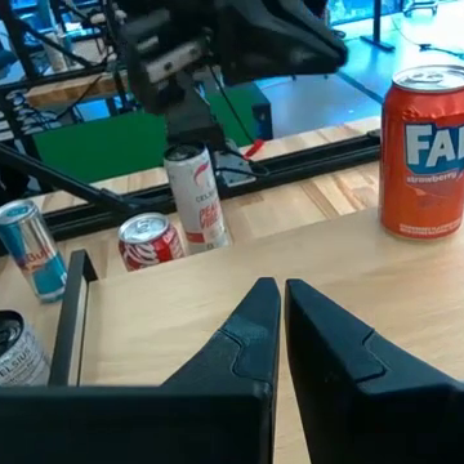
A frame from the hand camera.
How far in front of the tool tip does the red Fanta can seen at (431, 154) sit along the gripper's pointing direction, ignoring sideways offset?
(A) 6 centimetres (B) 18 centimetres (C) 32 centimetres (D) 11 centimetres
B
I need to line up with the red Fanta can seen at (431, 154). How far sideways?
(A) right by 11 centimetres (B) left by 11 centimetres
A
